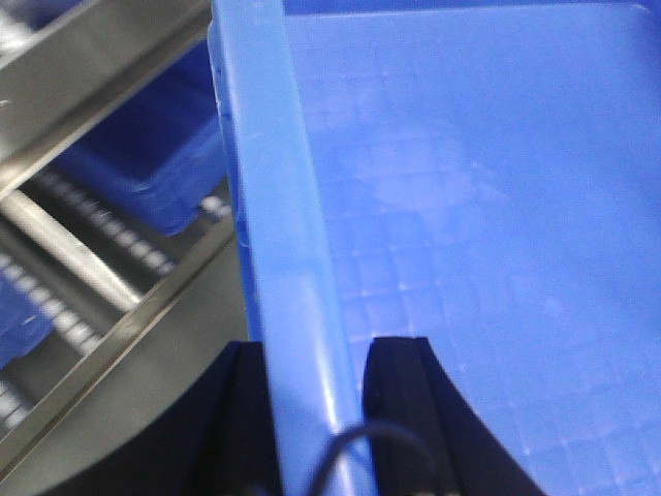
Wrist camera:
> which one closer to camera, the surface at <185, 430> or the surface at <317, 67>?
surface at <185, 430>
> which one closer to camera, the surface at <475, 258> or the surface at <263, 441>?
surface at <263, 441>
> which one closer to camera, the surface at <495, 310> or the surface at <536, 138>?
surface at <495, 310>
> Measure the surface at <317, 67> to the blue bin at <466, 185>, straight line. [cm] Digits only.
11.2
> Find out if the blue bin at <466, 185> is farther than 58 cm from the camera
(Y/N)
N
